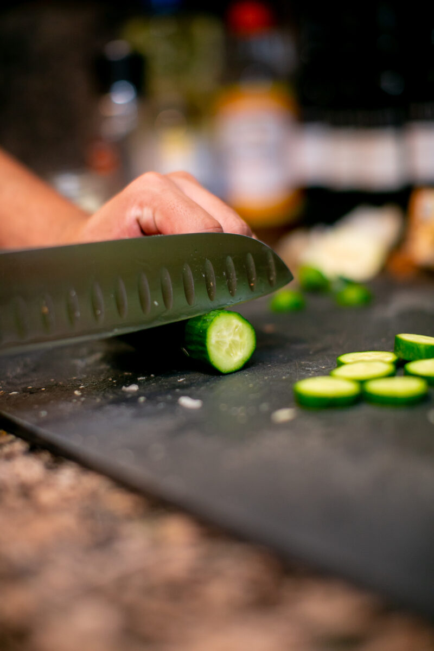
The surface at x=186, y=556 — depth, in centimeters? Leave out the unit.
33.6
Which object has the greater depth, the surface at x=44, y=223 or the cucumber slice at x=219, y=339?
surface at x=44, y=223
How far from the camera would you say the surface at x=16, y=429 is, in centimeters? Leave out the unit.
42.4
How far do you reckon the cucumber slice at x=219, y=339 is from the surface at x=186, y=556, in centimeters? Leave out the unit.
15.0
